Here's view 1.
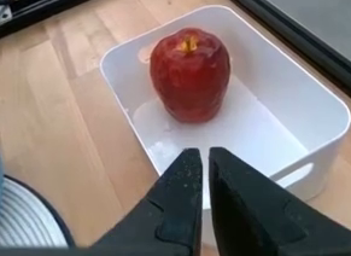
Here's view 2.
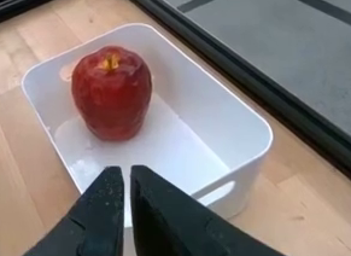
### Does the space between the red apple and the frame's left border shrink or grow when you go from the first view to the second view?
Shrink

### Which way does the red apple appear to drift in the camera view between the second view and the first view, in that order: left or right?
Right

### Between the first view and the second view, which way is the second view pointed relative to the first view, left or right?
Right

